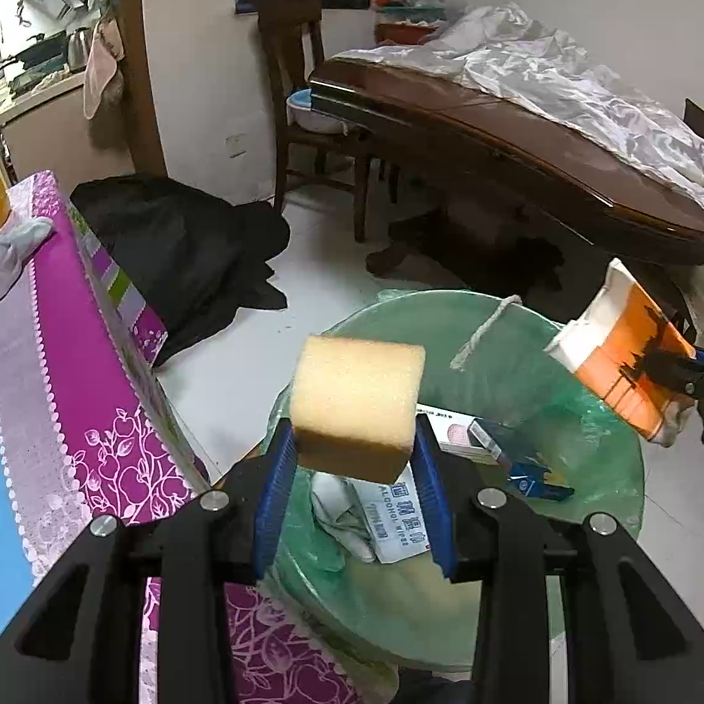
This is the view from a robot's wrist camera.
Quick check: width of the yellow sponge block?
3.8cm
